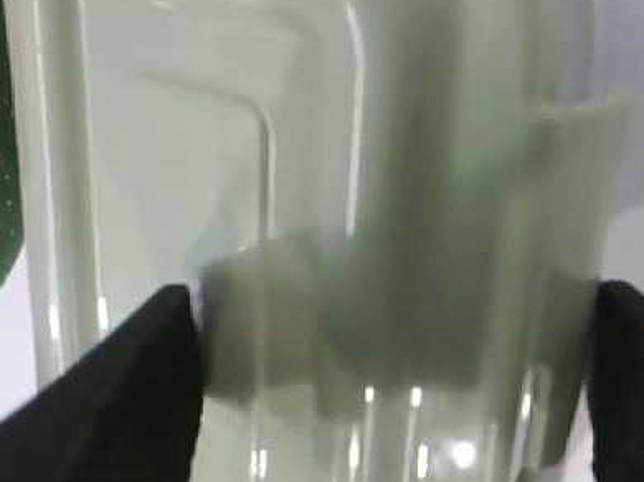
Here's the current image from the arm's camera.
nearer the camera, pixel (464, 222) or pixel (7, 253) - Pixel (464, 222)
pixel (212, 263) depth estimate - 11.4 centimetres
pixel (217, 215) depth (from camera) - 11.1 centimetres
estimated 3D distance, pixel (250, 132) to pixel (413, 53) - 2.5 centimetres
